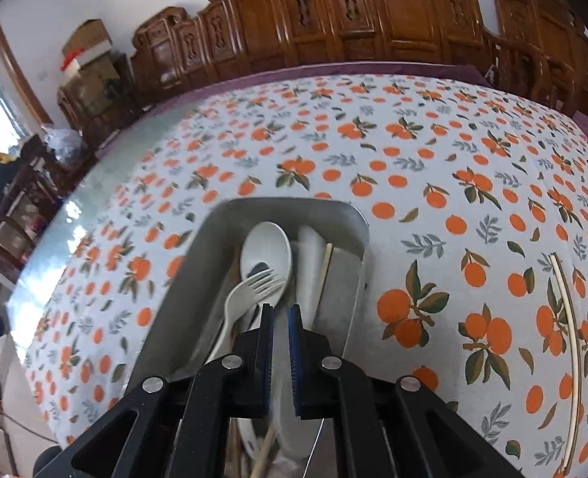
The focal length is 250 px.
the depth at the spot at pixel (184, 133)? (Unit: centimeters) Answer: 47.7 centimeters
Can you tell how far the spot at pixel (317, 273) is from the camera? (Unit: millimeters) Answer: 190 millimeters
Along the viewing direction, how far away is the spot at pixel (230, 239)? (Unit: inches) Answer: 8.3 inches
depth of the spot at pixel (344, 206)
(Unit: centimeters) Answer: 16.3 centimeters
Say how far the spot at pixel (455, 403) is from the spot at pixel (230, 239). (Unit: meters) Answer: 0.215 meters
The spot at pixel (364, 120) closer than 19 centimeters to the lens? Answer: no
